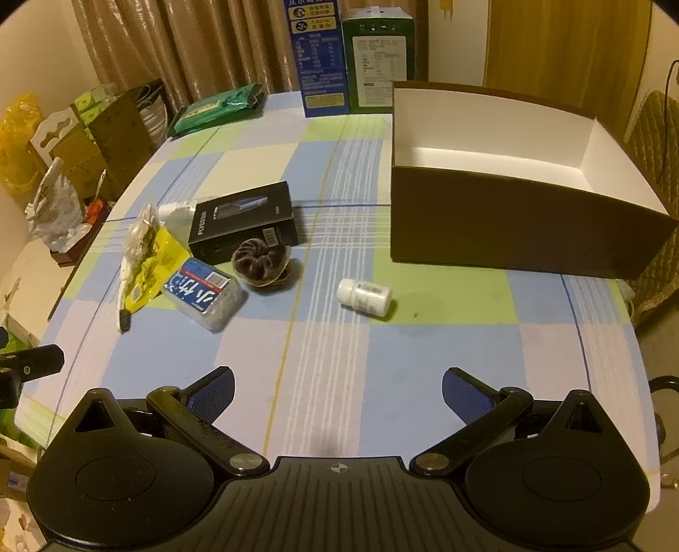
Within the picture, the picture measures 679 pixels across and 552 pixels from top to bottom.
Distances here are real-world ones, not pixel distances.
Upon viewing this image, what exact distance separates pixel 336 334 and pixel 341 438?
3.83 inches

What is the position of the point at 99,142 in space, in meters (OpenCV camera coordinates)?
(-0.901, -0.577, 0.855)

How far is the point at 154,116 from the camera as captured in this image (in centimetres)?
120.4

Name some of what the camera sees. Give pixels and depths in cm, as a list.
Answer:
- open brown box (508, 187): 23.2 cm
- brown scrunchie (261, 260): 31.2 cm
- green carton (378, 64): 44.1 cm
- green wipes pack (216, 109): 56.4 cm
- blue carton (316, 55): 44.1 cm
- black FLYCO box (245, 221): 33.8 cm

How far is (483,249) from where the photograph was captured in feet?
0.984

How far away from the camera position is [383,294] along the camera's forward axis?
28.9cm

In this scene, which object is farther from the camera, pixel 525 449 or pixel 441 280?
pixel 441 280

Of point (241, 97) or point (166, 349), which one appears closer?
point (166, 349)

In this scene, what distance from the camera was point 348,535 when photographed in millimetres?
39

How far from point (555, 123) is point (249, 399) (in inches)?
22.40

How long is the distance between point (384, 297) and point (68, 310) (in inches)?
17.72

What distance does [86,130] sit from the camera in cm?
78.0

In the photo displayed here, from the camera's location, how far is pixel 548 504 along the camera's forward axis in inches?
1.48

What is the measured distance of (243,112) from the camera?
1.908ft

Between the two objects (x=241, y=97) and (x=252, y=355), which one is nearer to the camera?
(x=252, y=355)

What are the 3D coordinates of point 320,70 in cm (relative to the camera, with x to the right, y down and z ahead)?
(-2.7, -40.2, 46.7)

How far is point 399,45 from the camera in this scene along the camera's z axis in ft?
1.322

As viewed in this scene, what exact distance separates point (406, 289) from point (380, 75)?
406 millimetres
